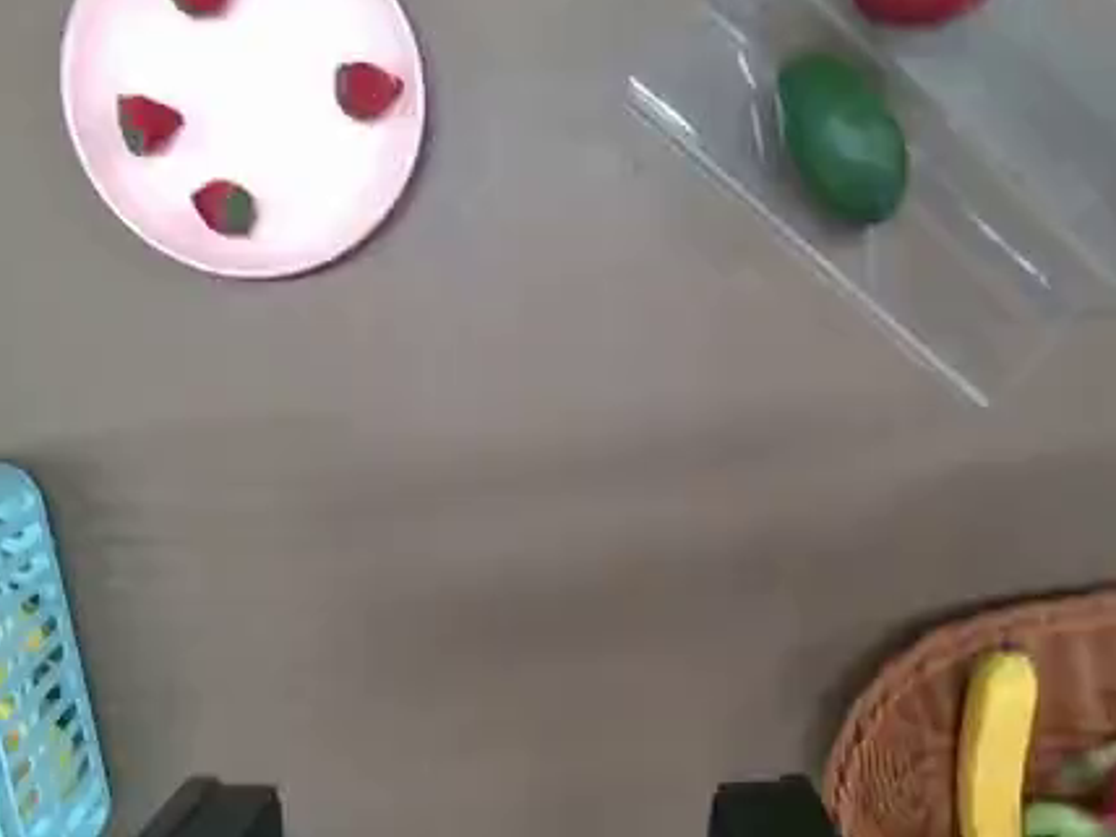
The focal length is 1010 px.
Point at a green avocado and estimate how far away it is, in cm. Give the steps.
Pixel: (840, 136)
Opposite edges: (800, 55), (883, 220)
Span in the image = √((883 − 800)² + (220 − 55)²) = 185 px
Physical span ≈ 9.7 cm
Distance from the camera = focal length × physical span ÷ span in the image = 1010 × 9.7 ÷ 185 = 53.0 cm
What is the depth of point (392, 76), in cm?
56.0
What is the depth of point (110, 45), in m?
0.557
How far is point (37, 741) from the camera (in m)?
0.564
